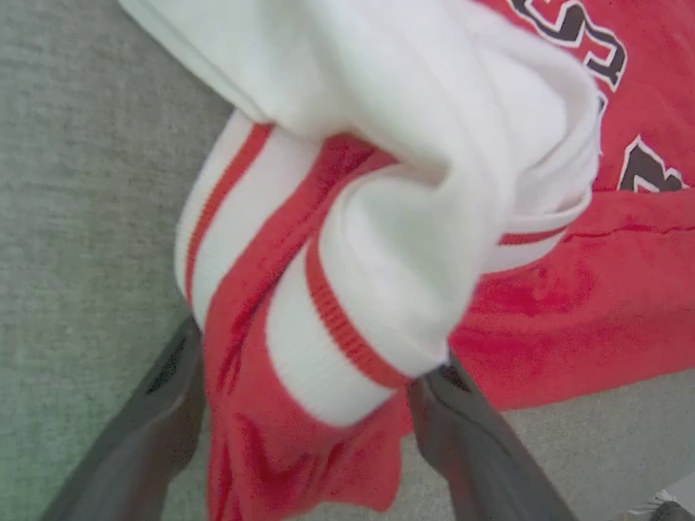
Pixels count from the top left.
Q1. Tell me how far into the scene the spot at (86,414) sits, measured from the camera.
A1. 8.5 cm.

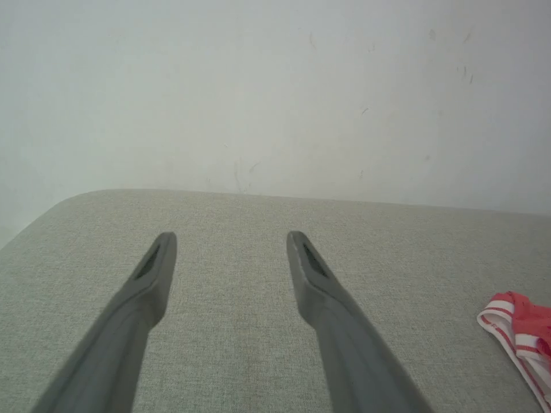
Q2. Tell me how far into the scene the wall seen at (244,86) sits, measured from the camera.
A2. 51.0 cm.

